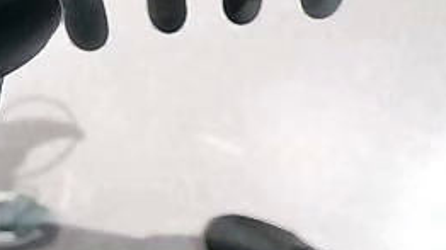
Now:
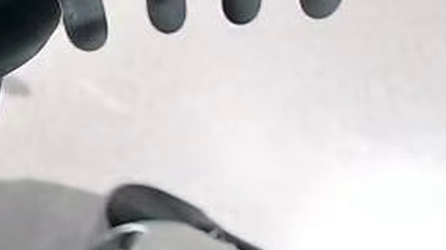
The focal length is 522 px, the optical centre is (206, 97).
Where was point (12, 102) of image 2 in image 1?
[100, 164]
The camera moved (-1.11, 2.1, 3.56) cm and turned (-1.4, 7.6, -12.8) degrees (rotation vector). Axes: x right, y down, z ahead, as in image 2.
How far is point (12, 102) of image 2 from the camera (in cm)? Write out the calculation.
Same point in image 1: (100, 164)
Lens distortion: small
Corrected for the turn = (100, 164) rotated by (1.4, -7.6, 12.8) degrees = (15, 120)
Parallax in y = 120 − 102 = 18 px
Pixels from centre = 120 − 97 = 23 px
Depth = (focal length × move down − pixels from centre × move ahead) / parallax = (522 × 2.1 − 23 × 3.56) / 18 = (1096.2 − 81.88) / 18 = 1014.32 / 18 = 56.4 cm
